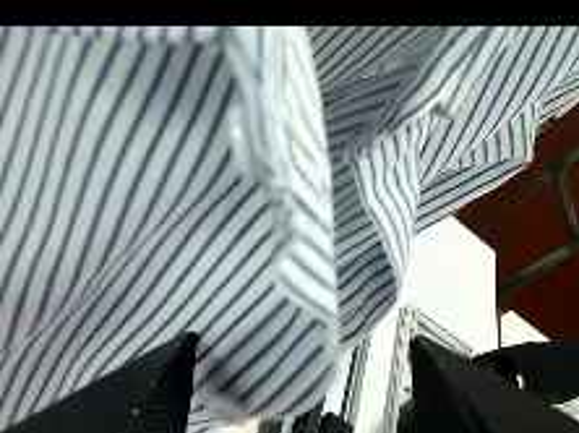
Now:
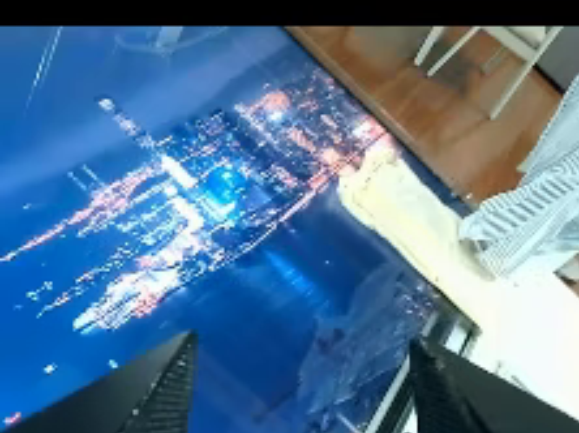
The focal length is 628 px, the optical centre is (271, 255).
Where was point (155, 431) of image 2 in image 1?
on the gripper
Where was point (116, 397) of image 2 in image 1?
on the gripper
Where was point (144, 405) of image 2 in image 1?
on the gripper
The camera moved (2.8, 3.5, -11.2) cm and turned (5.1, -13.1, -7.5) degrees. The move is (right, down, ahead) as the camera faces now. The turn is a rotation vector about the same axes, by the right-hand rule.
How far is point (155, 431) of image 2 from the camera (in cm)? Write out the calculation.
In image 1: it moves with the camera, so can't triangulate
Depth ~ 13.0 cm
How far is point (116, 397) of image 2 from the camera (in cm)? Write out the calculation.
In image 1: it moves with the camera, so can't triangulate
Depth ~ 11.8 cm
